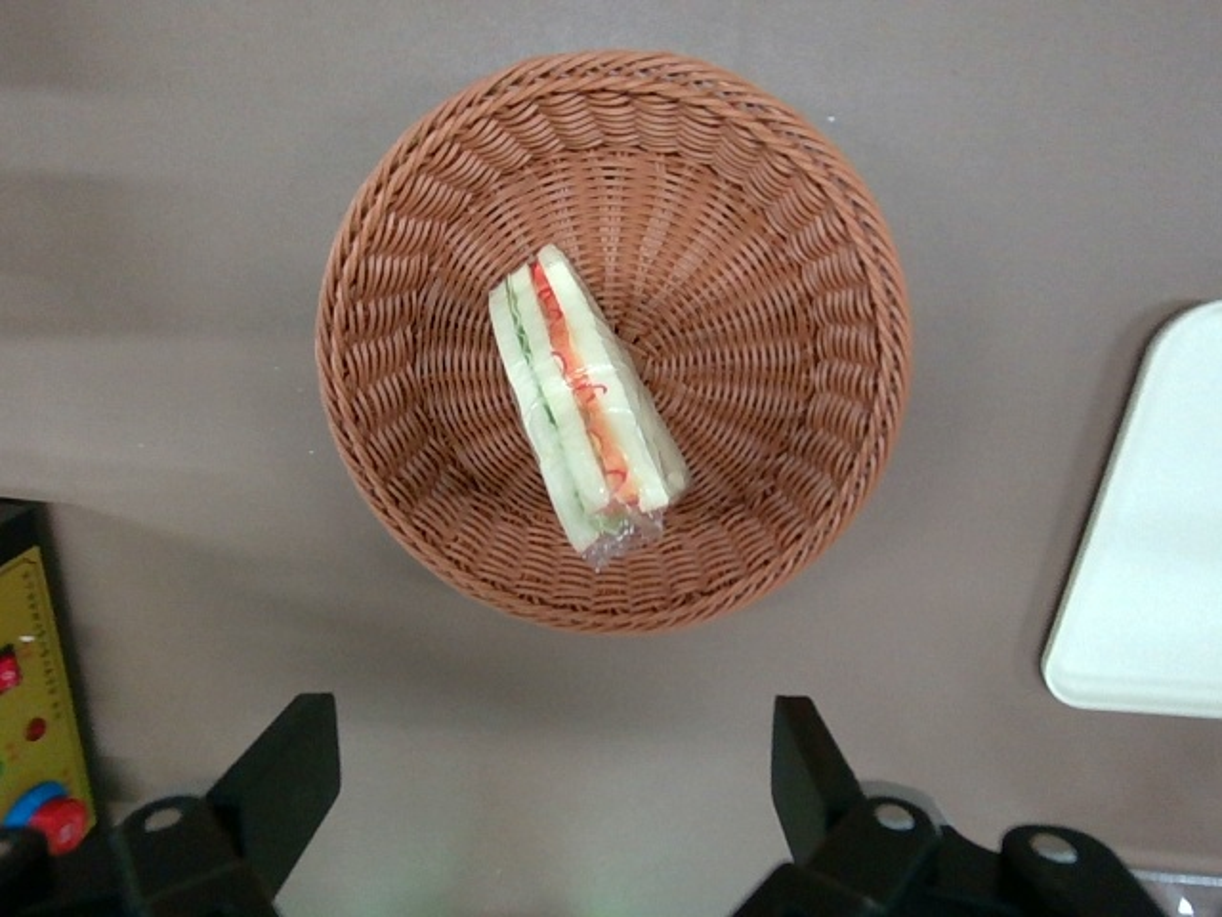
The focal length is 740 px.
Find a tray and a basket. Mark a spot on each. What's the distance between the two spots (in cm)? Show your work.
Tray: pixel (1156, 556), depth ~ 45.2 cm
Basket: pixel (802, 325), depth ~ 39.4 cm
Gap in the image plane ~ 26.7 cm
Depth gap = 45.2 - 39.4 = 5.8 cm
Distance = sqrt(gap in the image plane**2 + depth gap**2) = sqrt(26.7**2 + 5.8**2) = 27.3 cm
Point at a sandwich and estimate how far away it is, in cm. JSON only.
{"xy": [583, 400], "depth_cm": 33.0}
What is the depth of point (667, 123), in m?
0.341
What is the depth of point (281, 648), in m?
0.497
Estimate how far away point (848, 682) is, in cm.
49.5
